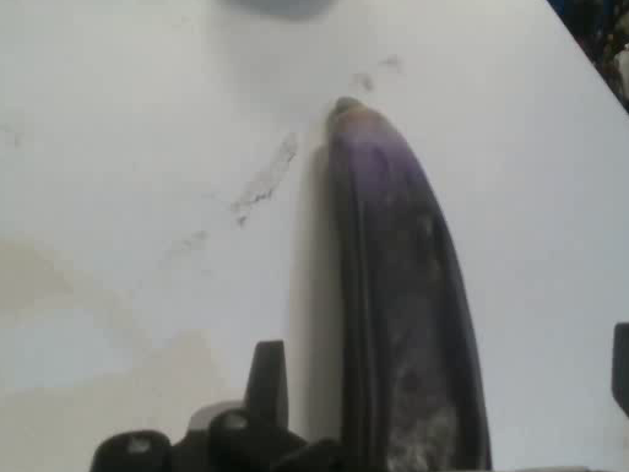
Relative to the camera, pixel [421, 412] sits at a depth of 20.4 centimetres.
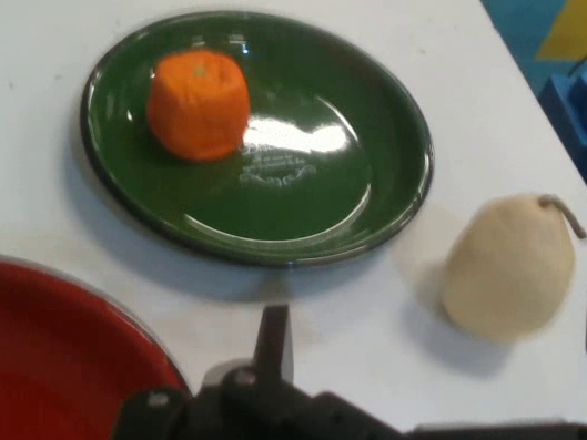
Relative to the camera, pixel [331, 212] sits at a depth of 42.9 centimetres.
